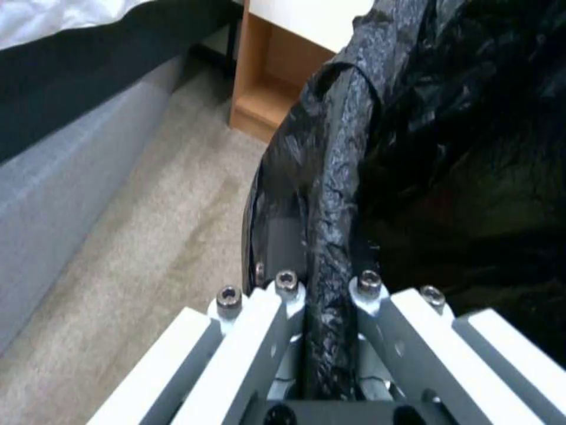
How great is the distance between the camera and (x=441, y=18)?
6.36 inches

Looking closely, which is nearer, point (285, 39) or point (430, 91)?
point (430, 91)

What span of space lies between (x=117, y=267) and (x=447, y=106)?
552mm

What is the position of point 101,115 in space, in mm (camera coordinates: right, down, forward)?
(-318, -125, 502)

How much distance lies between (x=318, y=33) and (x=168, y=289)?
595 millimetres

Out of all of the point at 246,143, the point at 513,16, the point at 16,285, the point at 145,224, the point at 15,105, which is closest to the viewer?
the point at 513,16

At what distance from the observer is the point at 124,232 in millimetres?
577

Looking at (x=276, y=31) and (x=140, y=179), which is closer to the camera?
(x=140, y=179)

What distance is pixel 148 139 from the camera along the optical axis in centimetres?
75.9

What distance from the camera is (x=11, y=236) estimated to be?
36.4 cm

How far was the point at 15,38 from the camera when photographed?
308 mm

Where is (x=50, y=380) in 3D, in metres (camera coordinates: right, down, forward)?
(-0.325, 0.178, 0.398)

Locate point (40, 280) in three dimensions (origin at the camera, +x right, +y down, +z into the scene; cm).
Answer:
(-37.0, 8.0, 43.4)

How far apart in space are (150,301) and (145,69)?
0.35m

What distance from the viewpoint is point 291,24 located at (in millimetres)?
763

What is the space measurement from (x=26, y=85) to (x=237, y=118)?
60.2 centimetres

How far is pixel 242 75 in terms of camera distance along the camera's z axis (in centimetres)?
87.5

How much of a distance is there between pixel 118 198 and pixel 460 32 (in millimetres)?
651

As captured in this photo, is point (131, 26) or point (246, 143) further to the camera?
point (246, 143)

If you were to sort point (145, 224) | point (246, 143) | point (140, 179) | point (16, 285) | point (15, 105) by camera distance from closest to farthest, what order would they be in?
point (15, 105), point (16, 285), point (145, 224), point (140, 179), point (246, 143)

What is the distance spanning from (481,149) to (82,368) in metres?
0.53

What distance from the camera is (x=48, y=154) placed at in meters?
0.41

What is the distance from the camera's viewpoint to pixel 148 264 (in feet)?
1.80
